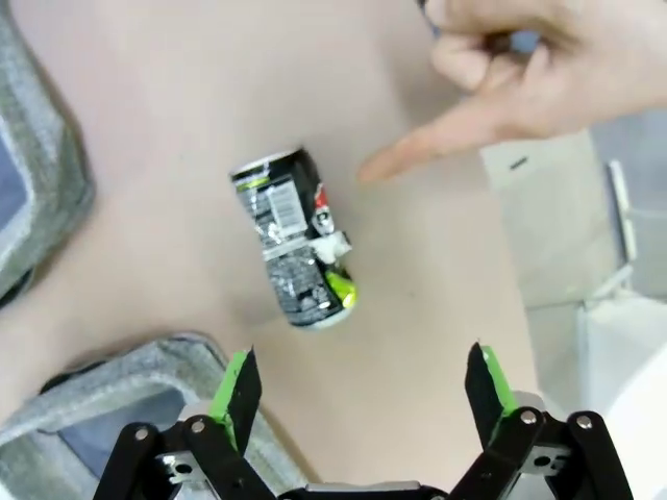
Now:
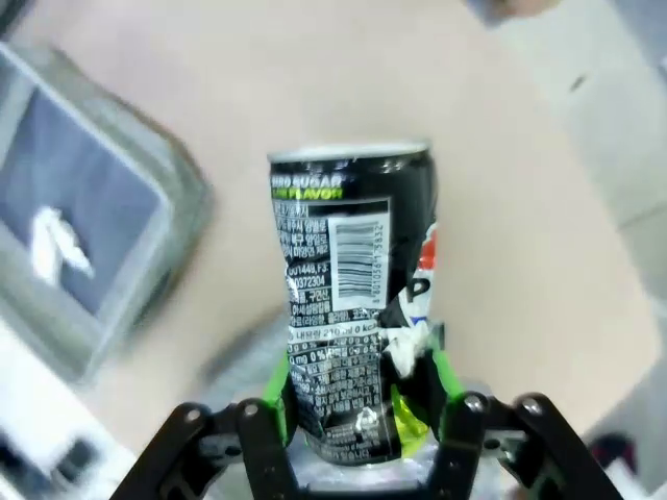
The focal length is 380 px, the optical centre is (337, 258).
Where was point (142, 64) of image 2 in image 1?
[70, 24]
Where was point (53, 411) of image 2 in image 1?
out of view
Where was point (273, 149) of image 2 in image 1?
[172, 162]
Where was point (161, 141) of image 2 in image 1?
[54, 118]
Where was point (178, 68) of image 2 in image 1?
[103, 39]
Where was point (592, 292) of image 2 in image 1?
hidden
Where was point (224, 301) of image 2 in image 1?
[83, 317]
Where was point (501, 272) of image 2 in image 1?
[391, 357]
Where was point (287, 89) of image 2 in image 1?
[207, 97]
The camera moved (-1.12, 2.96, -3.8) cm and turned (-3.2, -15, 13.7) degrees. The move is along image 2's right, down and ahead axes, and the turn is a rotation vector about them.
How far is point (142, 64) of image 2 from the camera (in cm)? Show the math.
Match in image 1: (70, 24)
Lens distortion: too large to triangulate
Depth ~ 27.8 cm
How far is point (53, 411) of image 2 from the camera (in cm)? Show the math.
Match in image 1: out of view, so can't triangulate
Depth ~ 37.1 cm
